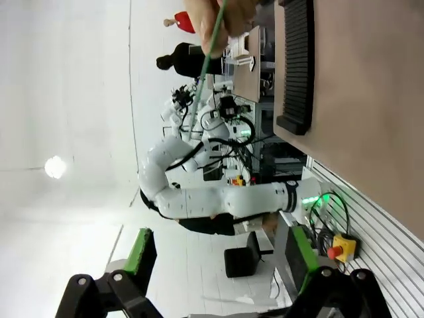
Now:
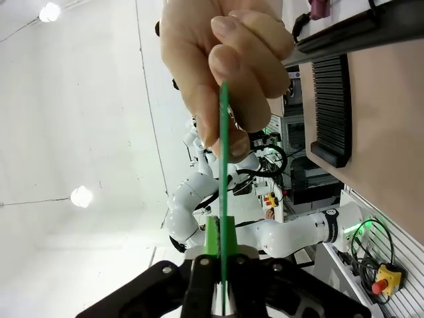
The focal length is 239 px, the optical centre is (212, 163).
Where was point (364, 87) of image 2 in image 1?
[325, 65]
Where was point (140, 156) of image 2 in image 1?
[116, 134]
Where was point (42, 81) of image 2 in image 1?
[29, 51]
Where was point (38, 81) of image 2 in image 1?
[25, 50]
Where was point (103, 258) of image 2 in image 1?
[71, 232]
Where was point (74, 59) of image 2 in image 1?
[63, 32]
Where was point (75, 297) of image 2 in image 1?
[42, 269]
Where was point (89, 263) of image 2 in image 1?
[58, 236]
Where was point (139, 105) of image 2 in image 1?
[121, 83]
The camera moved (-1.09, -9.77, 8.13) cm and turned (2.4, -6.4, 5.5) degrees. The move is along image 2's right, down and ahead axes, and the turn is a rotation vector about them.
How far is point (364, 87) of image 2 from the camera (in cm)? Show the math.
Same point in image 1: (325, 65)
Lens distortion: too large to triangulate
Depth by eye ≈ 45.6 cm
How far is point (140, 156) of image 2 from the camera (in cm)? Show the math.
Same point in image 1: (116, 134)
Lens distortion: too large to triangulate
Depth by eye ≈ 505.5 cm
